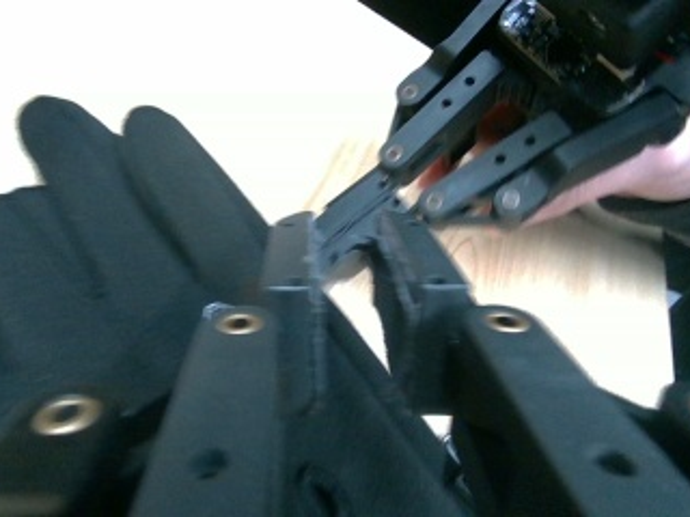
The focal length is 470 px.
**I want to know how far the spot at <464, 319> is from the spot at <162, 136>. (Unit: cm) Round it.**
Around 15 cm.

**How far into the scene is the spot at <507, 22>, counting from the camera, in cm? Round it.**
15 cm from the camera.

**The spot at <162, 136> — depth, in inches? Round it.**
Somewhere near 7 in.

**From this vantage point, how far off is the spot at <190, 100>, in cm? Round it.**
I'd estimate 20 cm.

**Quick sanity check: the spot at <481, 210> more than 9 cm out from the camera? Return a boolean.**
true

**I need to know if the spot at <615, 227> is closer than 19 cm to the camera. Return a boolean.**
false

